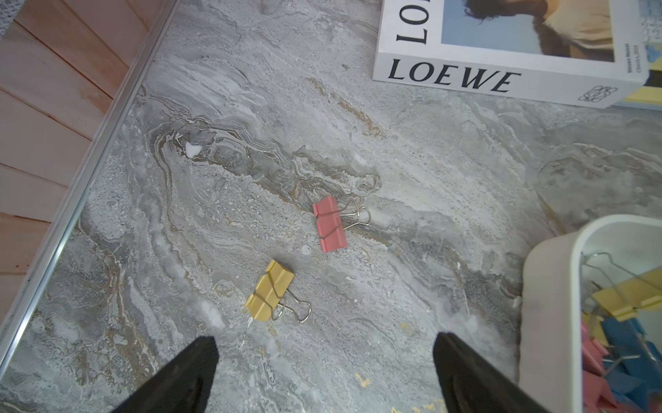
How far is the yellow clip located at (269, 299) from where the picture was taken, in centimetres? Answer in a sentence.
The yellow clip located at (269, 299) appears at a camera distance of 21.9 centimetres.

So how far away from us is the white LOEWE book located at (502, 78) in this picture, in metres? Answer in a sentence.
From the viewpoint of this photo, the white LOEWE book located at (502, 78) is 0.252 metres away.

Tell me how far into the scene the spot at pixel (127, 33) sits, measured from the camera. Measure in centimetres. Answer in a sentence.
Seen from the camera, the spot at pixel (127, 33) lies at a depth of 34.6 centimetres.

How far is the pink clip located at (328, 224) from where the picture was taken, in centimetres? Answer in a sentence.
Seen from the camera, the pink clip located at (328, 224) lies at a depth of 23.7 centimetres.

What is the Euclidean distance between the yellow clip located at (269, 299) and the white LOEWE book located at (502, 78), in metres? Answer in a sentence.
As the crow flies, the yellow clip located at (269, 299) to the white LOEWE book located at (502, 78) is 0.327 metres.

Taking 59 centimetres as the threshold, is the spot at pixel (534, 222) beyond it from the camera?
No.

